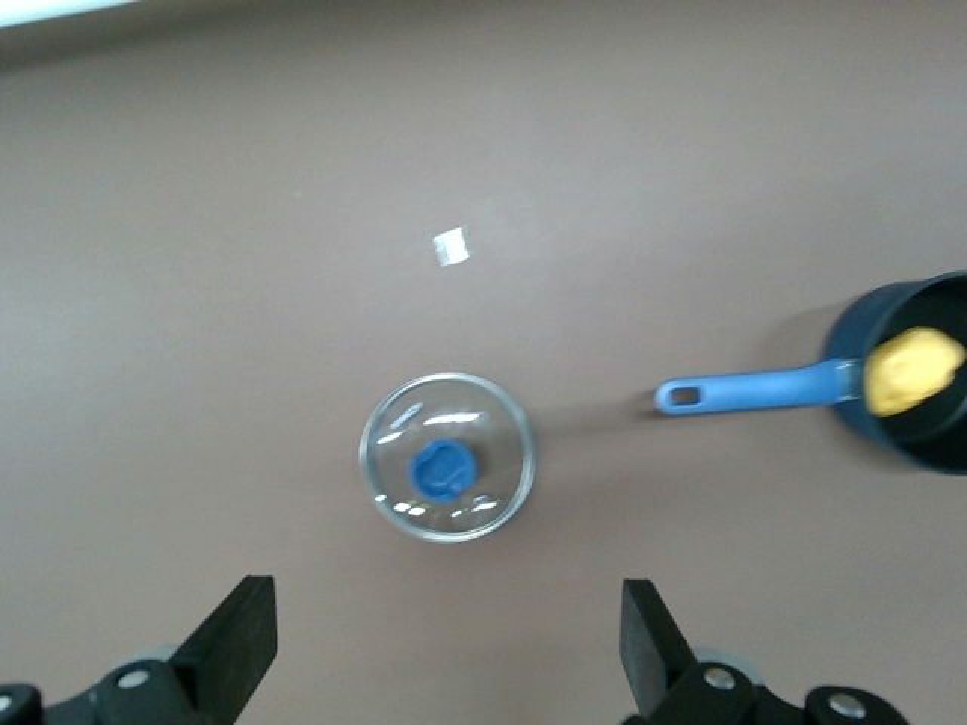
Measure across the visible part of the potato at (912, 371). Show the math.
True span ≈ 6.0 cm
Edge pixels: (893, 339), (928, 397)
Span in the image = √((928 − 893)² + (397 − 339)²) = 68 px
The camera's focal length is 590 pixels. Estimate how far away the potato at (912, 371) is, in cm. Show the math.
Depth = focal length × true span / span in the image = 590 × 6.0 / 68 = 52.1 cm
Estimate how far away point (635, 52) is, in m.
0.54
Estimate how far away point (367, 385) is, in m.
0.59
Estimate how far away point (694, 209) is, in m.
0.55
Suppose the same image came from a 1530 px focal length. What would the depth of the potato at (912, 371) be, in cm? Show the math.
Depth = focal length × true span / span in the image = 1530 × 6.0 / 68 = 135.0 cm
